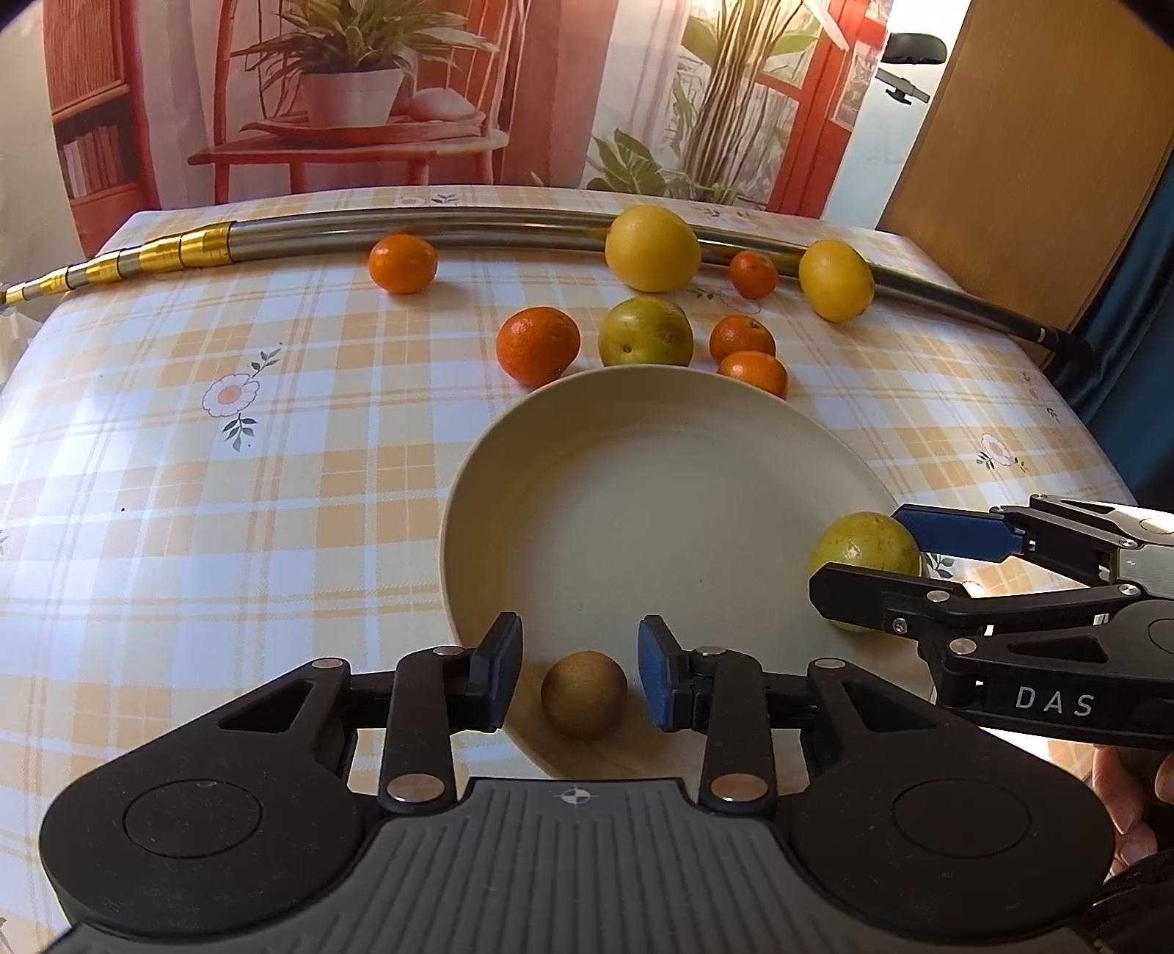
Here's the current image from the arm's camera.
Prompt: To grasp the greenish-yellow round fruit at pixel column 646, row 329, what opening width is needed in cm? Leave out the unit.
Response: 4.4

Prompt: the small round brown fruit at pixel column 585, row 687 how wide
Report lengths in cm. Leave out the unit.
Response: 2.5

Prompt: I need to know which is nearer the camera, the small round brown fruit at pixel column 585, row 687 or the shallow cream ceramic plate.
Response: small round brown fruit

Prompt: Compare the depth of the greenish-yellow round fruit at pixel column 646, row 329 and the large yellow citrus at pixel column 650, row 249. Which is farther?
Response: large yellow citrus

